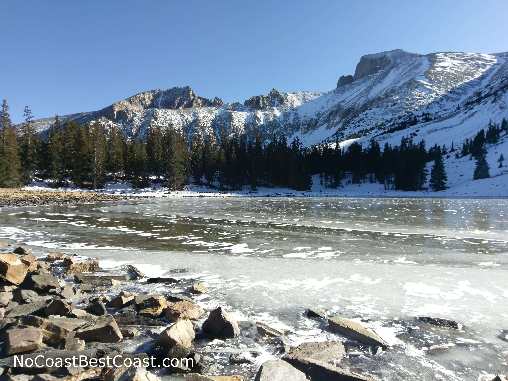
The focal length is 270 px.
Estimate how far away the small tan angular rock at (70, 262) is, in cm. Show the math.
Opposite edges: (62, 262), (77, 262)
Real span ≈ 35.2 cm
Span in pixels = 77 − 62 = 15 px
Distance = focal length × real span / span in pixels = 270 × 35.2 / 15 = 633.6 cm
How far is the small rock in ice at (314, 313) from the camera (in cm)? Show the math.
Opposite edges: (307, 312), (324, 314)
Real span ≈ 25.6 cm
Span in pixels = √((324 − 307)² + (314 − 312)²) = 17 px
Distance = focal length × real span / span in pixels = 270 × 25.6 / 17 = 406.6 cm
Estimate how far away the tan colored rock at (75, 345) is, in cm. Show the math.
Opposite edges: (66, 346), (85, 346)
Real span ≈ 20.5 cm
Span in pixels = 85 − 66 = 19 px
Distance = focal length × real span / span in pixels = 270 × 20.5 / 19 = 291.3 cm
